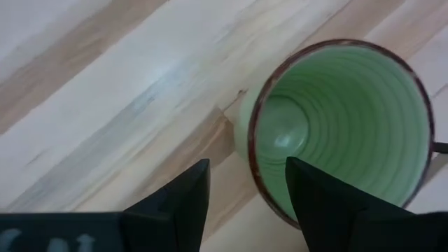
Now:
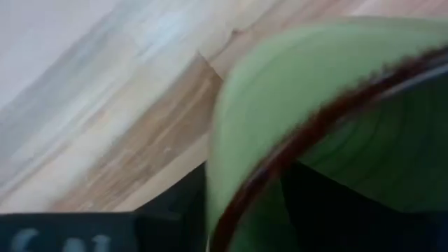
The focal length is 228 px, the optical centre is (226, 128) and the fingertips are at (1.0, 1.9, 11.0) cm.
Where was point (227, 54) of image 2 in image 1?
[234, 106]
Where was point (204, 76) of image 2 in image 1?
[220, 121]
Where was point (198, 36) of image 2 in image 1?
[216, 95]
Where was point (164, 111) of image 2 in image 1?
[191, 146]
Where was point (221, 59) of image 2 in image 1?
[231, 110]
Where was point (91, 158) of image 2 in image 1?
[136, 183]
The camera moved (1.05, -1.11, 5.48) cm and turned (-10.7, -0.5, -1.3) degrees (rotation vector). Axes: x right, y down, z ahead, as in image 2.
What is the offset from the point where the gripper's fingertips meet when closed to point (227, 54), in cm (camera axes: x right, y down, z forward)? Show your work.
Match in image 1: (234, 106)
Lens distortion: small, but the parallax is too slight for a reliable depth
Depth ~ 13.9 cm
Right of the camera = (x - centre x) * depth / focal length = (227 - 226) * 13.9 / 228 = 0.1 cm
Down from the camera = (y - centre y) * depth / focal length = (54 - 128) * 13.9 / 228 = -4.5 cm
From the fingertips = (right, down, depth) - fingertips = (0.1, -4.5, 13.9) - (1.0, 1.9, 11.0) = (-0.9, -6.4, 2.9) cm
Would the fingertips close on that exact spot? no
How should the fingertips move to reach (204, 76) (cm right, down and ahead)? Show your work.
Match in image 1: (220, 121)
Lens distortion: small
Without the rotation = (220, 121) rotated by (10.7, 0.5, 1.3) degrees = (223, 78)
Parallax in x = 223 - 204 = 19 px
Pixels from centre = 223 - 226 = -3 px
Depth = (focal length * move right - pixels from centre * move ahead) / parallax = (228 * 1.05 - (-3) * 5.48) / 19 = (239.4 - (-16.44)) / 19 = 255.84 / 19 = 13.5 cm
Right of the camera = (x - centre x) * depth / focal length = (204 - 226) * 13.5 / 228 = -1.3 cm
Down from the camera = (y - centre y) * depth / focal length = (76 - 128) * 13.5 / 228 = -3.1 cm
From the fingertips = (right, down, depth) - fingertips = (-1.3, -3.1, 13.5) - (1.0, 1.9, 11.0) = (-2.3, -5.0, 2.5) cm
Would the fingertips close on that exact spot? no
